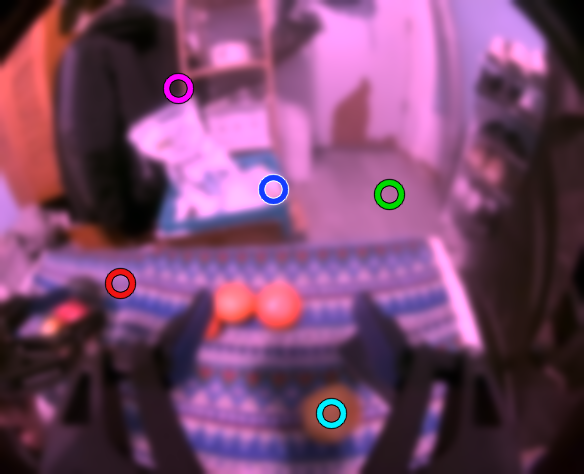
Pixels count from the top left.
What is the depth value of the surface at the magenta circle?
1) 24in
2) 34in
1
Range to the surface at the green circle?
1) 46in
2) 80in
1
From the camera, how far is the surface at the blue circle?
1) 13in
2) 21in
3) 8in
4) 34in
2
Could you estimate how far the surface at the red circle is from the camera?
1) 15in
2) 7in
1
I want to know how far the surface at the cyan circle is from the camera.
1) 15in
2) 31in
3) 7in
3
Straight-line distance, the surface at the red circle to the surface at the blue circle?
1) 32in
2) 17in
2
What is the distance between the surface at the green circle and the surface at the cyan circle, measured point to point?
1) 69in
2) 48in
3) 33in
2
